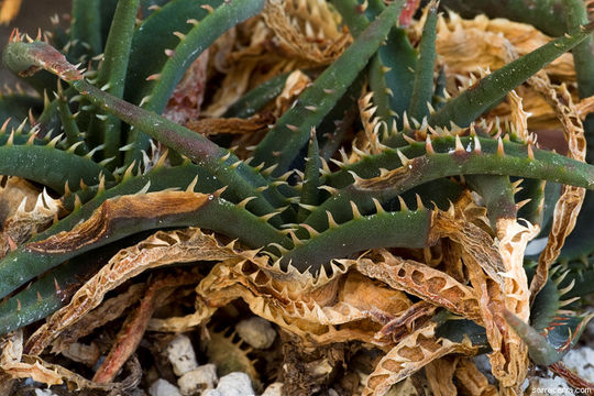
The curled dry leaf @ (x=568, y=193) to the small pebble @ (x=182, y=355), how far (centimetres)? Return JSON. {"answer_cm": 12.5}
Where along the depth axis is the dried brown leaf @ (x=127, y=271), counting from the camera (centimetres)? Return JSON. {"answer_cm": 31.0}
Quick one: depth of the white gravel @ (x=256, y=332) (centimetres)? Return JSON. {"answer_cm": 35.1}
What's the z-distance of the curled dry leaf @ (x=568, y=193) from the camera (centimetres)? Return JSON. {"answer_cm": 33.0}
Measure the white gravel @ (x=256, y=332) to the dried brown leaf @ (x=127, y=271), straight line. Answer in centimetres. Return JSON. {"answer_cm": 5.7}
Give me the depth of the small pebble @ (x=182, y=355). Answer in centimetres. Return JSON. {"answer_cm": 34.6}
